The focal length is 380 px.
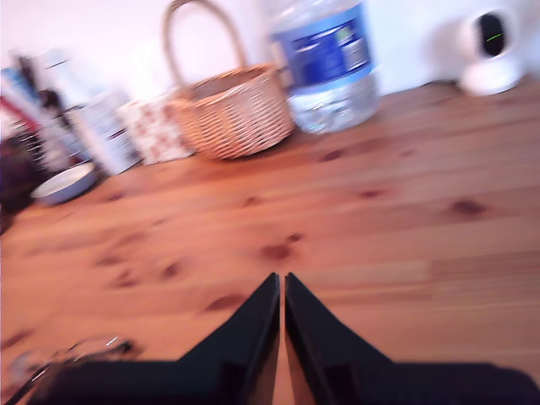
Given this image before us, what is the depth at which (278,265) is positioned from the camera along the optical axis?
0.395 meters

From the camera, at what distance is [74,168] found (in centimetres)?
85.3

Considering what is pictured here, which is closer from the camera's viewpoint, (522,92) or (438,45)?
(522,92)

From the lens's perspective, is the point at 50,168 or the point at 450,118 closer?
the point at 450,118

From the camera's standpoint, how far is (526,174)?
39.2 centimetres

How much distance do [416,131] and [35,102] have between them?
2.515 feet

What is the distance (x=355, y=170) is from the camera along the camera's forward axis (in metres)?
0.511

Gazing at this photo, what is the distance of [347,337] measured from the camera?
0.287 ft

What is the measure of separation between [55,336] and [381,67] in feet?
2.123

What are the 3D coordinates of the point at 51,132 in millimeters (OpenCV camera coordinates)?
(-499, -160, 856)

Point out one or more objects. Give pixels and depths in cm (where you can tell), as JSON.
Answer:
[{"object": "bare table", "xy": [380, 219], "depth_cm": 40.5}, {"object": "glasses", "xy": [67, 353]}]

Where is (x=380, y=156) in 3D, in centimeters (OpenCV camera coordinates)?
(14.3, -6.6, 52.4)

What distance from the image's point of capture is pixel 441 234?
1.176 ft

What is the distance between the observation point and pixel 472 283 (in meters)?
0.301

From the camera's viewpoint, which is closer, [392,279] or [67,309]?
[392,279]

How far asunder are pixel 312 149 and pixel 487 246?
336mm

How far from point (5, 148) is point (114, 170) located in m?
0.269

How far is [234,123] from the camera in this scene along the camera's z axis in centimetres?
62.2
